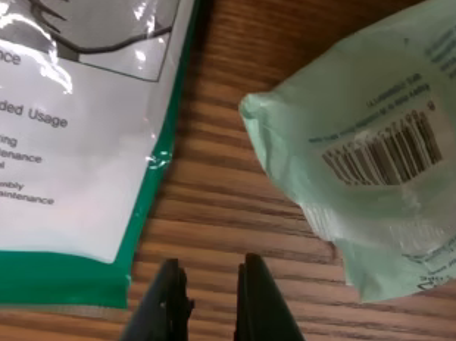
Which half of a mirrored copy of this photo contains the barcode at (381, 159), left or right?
Left
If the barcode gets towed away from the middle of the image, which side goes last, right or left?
Left
